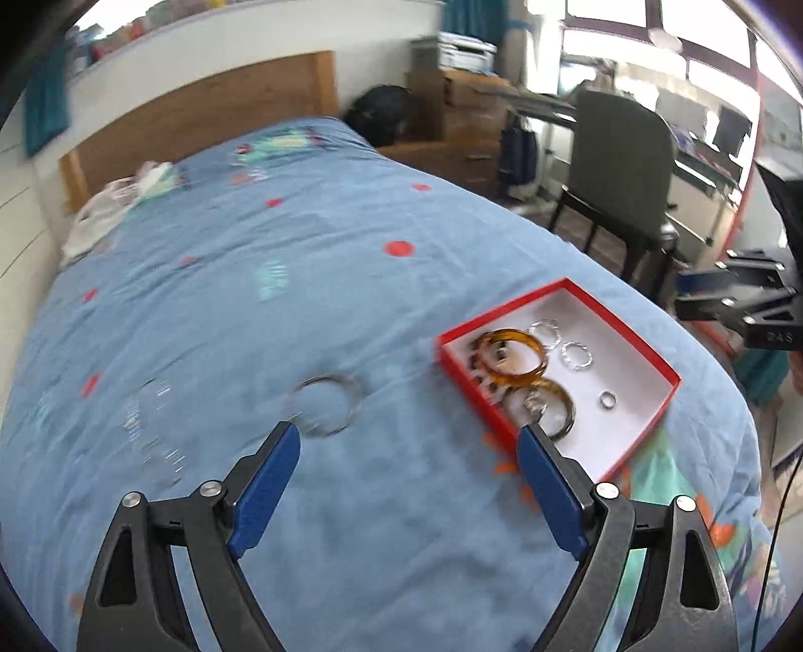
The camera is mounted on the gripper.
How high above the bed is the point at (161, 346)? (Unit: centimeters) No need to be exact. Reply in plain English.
The point at (161, 346) is 0 centimeters above the bed.
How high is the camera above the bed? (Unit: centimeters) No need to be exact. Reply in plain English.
The camera is 25 centimeters above the bed.
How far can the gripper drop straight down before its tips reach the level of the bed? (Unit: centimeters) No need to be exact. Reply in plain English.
The tool tip's height over the bed is 13 centimeters.
